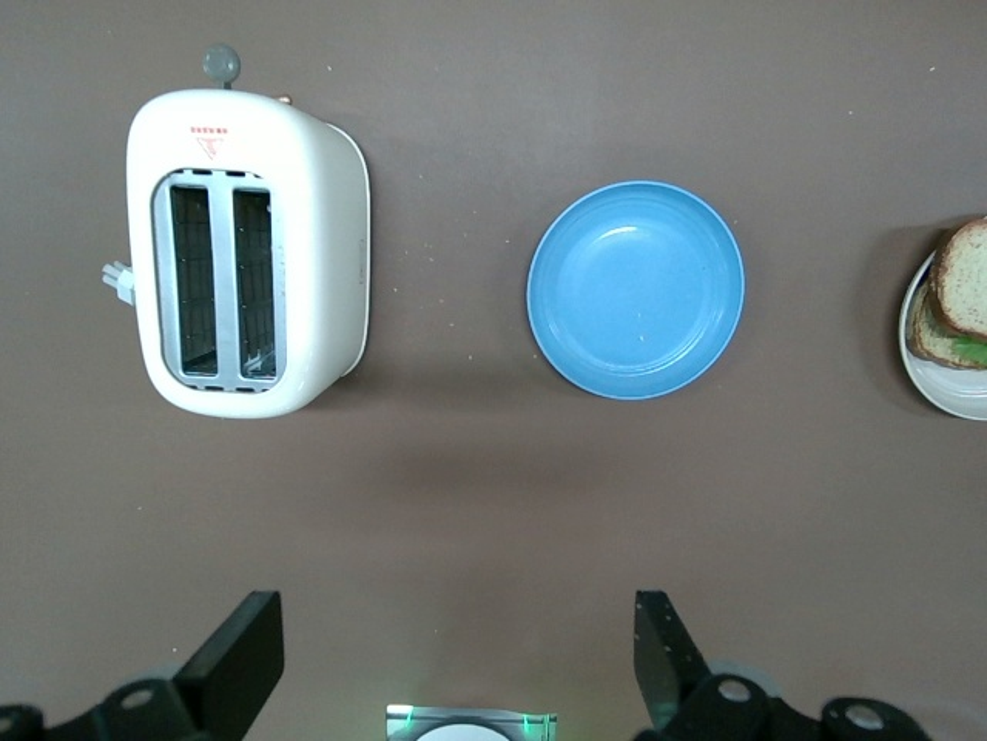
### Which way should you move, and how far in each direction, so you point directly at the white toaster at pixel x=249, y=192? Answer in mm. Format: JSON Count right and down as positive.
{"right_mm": -160, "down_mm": -166}

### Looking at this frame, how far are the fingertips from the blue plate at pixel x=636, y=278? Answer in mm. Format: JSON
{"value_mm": 447}

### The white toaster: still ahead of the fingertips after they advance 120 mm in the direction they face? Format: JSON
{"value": true}

